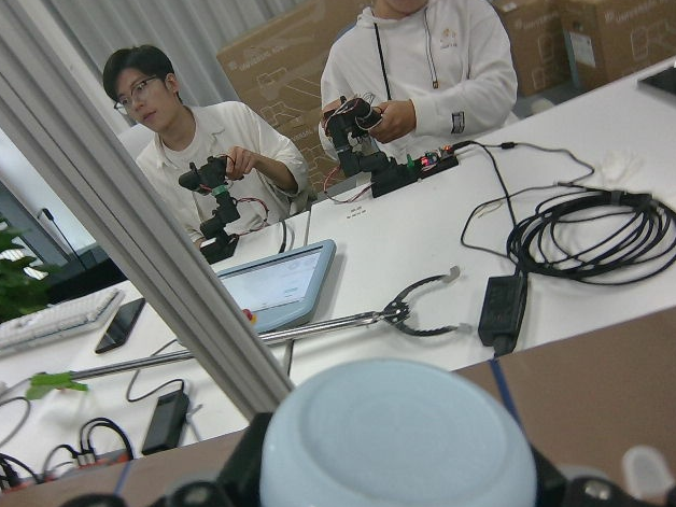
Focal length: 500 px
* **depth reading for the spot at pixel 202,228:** 1192 mm
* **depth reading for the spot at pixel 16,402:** 1059 mm
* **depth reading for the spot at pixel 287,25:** 2578 mm
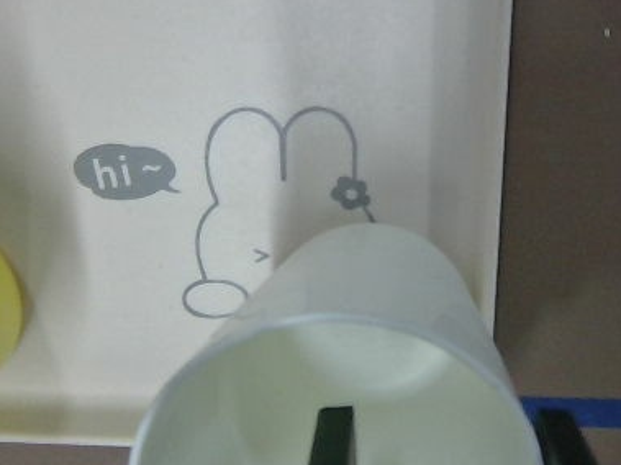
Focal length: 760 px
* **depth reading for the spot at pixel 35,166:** 221 mm
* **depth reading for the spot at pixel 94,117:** 214 mm
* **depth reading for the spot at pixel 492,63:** 191 mm
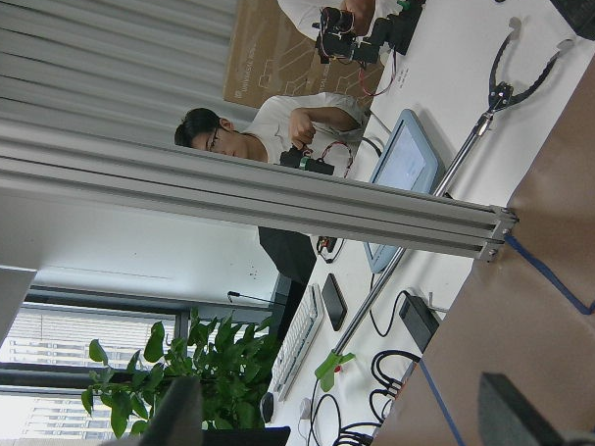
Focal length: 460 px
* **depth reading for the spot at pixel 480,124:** 703 mm
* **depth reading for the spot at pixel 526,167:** 636 mm
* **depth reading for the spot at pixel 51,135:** 395 mm
